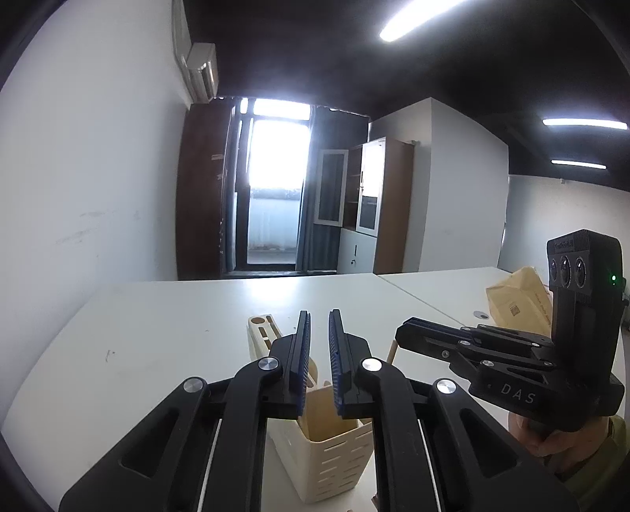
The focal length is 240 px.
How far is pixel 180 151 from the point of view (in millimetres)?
1759

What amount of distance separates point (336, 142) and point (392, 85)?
112.3 cm

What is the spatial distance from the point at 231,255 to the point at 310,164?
1.609 m

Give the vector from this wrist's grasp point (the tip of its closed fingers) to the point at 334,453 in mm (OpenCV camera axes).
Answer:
(13, 118, 17)

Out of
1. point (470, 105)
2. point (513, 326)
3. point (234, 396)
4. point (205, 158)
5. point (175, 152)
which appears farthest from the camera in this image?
point (470, 105)

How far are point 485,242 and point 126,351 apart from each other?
338.6 centimetres

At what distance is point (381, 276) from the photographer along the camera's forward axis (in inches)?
42.91

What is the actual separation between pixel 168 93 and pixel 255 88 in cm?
162.3

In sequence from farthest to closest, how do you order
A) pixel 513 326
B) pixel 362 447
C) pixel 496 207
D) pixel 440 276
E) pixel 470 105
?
pixel 496 207 → pixel 470 105 → pixel 440 276 → pixel 513 326 → pixel 362 447

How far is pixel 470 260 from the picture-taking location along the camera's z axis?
8.282 feet

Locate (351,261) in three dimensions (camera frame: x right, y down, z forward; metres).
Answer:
(0.379, 0.000, 2.859)

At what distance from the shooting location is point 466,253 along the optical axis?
2.479 m

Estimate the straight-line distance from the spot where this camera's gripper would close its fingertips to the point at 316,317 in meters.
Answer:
0.554

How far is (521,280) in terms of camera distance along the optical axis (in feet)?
1.558

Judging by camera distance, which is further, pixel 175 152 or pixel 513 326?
pixel 175 152

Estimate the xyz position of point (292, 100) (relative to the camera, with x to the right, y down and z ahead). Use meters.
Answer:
(-0.353, -2.150, 2.708)

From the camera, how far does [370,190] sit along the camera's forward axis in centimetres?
248.1

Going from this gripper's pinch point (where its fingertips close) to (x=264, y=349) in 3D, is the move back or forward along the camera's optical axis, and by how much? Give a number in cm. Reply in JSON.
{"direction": "forward", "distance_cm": 12.3}

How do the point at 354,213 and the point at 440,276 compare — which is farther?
the point at 354,213

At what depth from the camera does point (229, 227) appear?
2.982m

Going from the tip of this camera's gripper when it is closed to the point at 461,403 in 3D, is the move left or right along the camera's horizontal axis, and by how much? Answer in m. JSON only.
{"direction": "right", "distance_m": 0.041}

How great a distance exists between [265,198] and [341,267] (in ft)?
4.561

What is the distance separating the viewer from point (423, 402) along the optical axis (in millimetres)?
60

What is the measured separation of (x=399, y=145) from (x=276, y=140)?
1.666 meters

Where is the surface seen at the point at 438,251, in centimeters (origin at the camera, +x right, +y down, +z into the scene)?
(125.1, -10.0, 232.9)

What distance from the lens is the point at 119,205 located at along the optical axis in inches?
32.75

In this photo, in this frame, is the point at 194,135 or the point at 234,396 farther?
the point at 194,135
